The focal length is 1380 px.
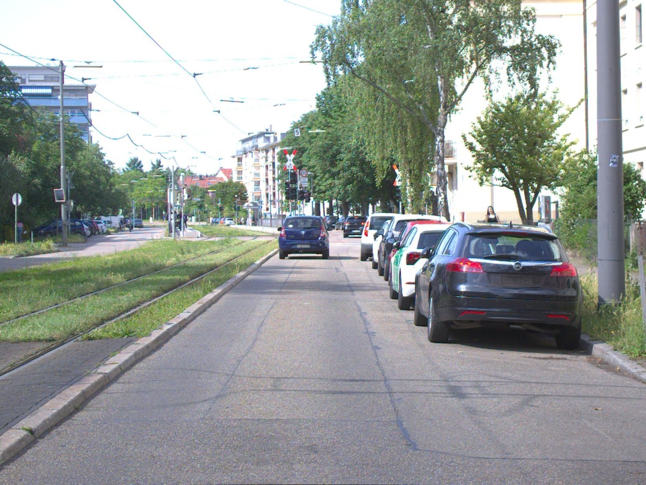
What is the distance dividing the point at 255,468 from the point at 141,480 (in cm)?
72

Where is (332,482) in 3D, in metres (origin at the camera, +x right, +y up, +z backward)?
(0.05, -1.39, -8.08)

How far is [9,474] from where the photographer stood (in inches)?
322

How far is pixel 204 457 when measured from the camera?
874cm

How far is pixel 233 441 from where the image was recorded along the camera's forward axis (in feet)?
30.6

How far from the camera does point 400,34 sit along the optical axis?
144ft

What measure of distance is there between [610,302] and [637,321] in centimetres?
296

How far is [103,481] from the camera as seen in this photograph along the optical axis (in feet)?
26.4

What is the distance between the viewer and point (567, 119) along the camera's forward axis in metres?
61.4

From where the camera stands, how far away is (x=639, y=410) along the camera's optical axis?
11.5 metres

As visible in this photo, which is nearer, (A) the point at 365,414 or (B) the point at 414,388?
(A) the point at 365,414

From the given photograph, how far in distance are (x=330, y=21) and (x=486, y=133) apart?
25.6 meters

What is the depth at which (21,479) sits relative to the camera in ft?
26.4

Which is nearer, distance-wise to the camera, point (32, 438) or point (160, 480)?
point (160, 480)

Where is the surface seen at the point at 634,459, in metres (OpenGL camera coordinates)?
(2.02, -1.40, -9.04)

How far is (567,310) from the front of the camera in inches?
628

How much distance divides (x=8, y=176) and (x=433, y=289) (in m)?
63.5

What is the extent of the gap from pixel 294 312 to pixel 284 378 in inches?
312

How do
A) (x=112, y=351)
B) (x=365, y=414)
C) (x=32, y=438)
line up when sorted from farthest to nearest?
(x=112, y=351), (x=365, y=414), (x=32, y=438)

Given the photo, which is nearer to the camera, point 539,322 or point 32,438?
point 32,438

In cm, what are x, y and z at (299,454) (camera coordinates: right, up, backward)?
(-15, -137, -902)

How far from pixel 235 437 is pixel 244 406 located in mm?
1432

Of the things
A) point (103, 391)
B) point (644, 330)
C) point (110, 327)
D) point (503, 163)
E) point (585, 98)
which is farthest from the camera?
point (585, 98)
